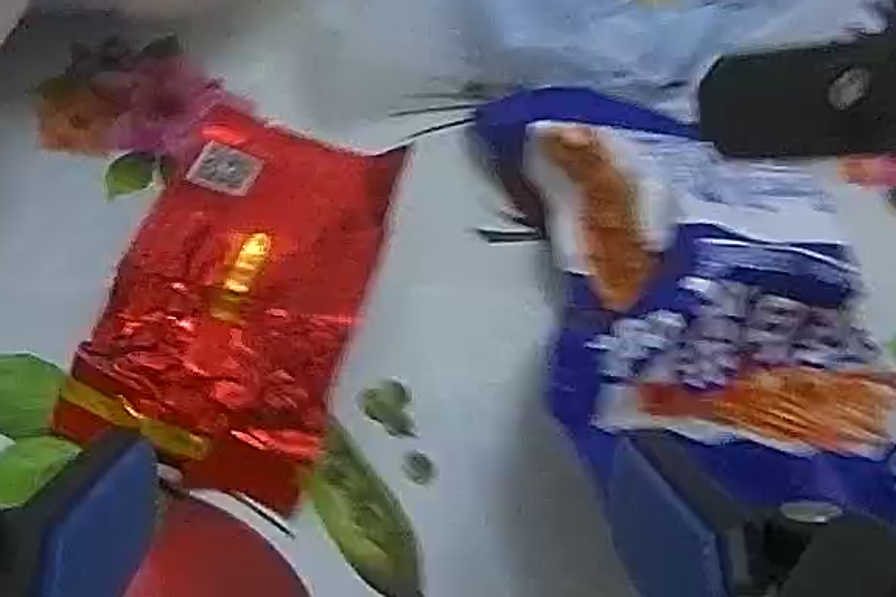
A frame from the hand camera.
<question>Is the red packet at [220, 333] less than 10 cm in width? (Y/N)</question>
<answer>Y.</answer>
<question>Holding the camera still, in which sideways direction must the red packet at [220, 333] be moved to be centred in the image?</question>
<answer>Right.</answer>
